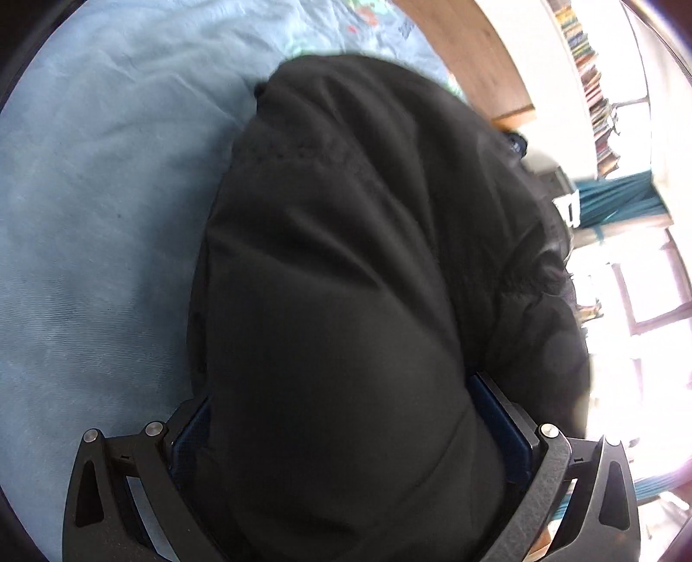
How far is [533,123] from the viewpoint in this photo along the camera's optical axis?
1.123 meters

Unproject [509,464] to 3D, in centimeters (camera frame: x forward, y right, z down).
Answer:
(6.2, 5.1, 5.5)

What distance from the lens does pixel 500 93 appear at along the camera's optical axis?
992 mm

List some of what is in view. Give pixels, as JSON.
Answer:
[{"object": "light blue bedsheet", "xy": [86, 216]}, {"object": "large black padded jacket", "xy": [346, 260]}, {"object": "wooden headboard", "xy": [475, 52]}, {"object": "bright window", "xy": [648, 303]}]

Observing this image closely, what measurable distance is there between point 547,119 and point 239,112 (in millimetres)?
1900

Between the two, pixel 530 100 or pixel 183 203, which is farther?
pixel 530 100

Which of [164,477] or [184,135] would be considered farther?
[184,135]

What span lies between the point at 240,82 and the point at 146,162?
102mm

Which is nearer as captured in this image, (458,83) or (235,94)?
(235,94)

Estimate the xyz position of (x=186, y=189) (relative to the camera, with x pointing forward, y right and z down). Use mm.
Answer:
(102, -78, -50)

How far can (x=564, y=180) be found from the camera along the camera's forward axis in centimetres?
128.5

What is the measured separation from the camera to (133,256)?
80 mm

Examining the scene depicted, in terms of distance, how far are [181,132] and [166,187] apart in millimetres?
37

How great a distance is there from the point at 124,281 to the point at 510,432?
14.9cm

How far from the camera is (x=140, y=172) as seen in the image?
0.083 metres

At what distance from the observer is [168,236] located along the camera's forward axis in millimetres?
94

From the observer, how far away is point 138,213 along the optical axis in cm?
8.3

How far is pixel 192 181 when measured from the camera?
0.104 meters
